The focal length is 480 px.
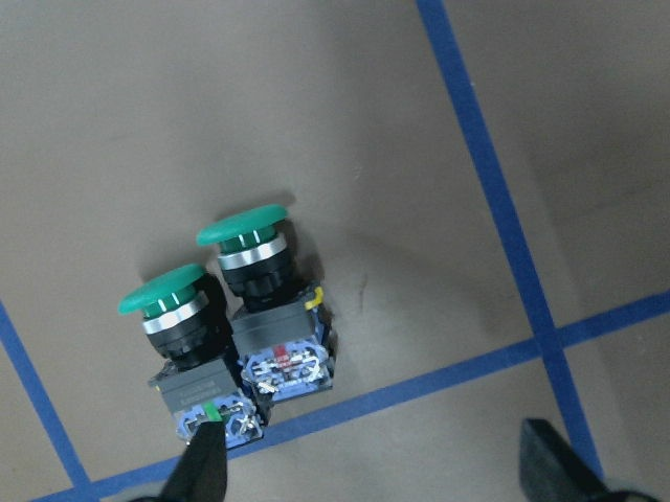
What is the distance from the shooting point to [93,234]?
225 mm

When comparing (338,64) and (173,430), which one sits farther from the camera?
(173,430)

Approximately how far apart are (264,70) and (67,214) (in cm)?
11.3

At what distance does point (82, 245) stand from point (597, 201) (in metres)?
0.232

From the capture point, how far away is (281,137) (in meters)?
0.212

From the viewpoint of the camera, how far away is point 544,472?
0.418 feet

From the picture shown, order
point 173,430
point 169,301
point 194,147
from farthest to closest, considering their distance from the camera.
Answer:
point 173,430 → point 194,147 → point 169,301

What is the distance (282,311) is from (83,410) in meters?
0.127

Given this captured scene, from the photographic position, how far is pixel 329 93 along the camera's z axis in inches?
8.17

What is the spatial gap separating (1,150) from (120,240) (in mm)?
68

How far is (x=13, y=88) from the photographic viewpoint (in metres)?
0.215

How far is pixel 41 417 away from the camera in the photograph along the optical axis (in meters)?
0.242

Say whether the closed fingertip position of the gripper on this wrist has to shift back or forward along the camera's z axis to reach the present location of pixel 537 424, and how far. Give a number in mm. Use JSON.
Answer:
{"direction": "back", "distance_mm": 22}

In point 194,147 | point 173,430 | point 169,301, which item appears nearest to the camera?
point 169,301

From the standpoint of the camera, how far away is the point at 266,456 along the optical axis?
9.37 inches

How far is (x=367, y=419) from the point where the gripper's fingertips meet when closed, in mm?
74

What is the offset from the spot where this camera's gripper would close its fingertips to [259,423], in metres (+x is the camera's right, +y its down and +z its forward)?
(-0.046, 0.015, 0.045)

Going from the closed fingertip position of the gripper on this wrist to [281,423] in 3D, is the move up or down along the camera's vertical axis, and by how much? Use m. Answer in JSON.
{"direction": "down", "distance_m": 0.025}

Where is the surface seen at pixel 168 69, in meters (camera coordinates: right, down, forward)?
(-0.074, -0.079, 0.210)

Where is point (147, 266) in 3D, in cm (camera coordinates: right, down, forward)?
(-9.0, 0.7, 22.6)

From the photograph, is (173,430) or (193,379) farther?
(173,430)

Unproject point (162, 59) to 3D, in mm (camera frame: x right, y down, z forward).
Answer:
(-76, -83, 209)

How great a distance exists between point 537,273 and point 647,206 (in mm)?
53

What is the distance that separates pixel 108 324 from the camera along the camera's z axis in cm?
23.2

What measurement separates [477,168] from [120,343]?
18.5 centimetres

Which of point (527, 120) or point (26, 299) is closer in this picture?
point (527, 120)

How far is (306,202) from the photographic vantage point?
216 mm
